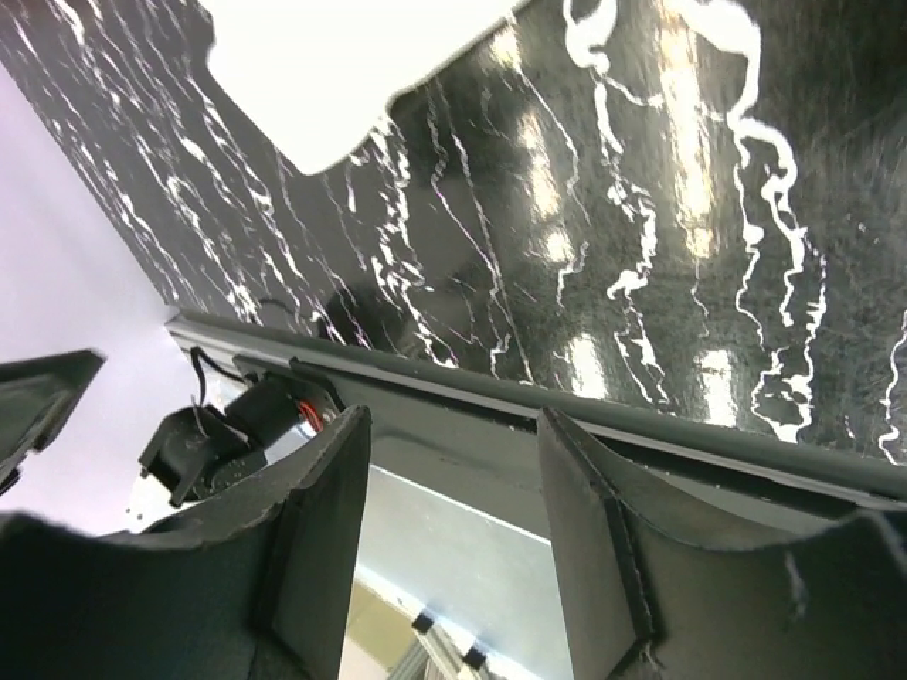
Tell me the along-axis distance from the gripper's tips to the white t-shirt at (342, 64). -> ~0.162 metres
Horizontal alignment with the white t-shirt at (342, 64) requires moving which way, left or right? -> Left
